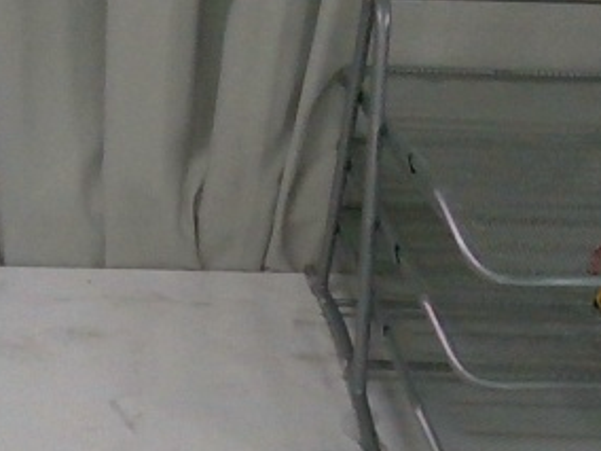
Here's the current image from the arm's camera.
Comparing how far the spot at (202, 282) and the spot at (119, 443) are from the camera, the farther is the spot at (202, 282).
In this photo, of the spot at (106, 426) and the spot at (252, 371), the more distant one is the spot at (252, 371).
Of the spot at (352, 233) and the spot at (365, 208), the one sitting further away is the spot at (352, 233).
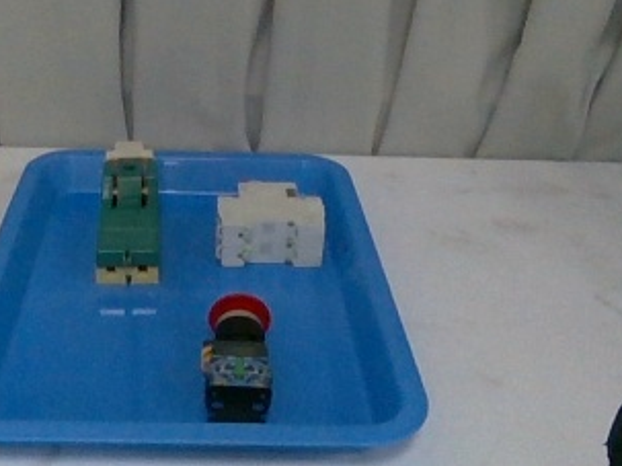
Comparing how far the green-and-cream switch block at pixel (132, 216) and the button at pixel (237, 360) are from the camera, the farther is the green-and-cream switch block.
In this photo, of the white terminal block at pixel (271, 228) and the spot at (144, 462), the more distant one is the white terminal block at pixel (271, 228).
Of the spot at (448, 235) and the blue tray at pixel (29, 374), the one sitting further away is the spot at (448, 235).
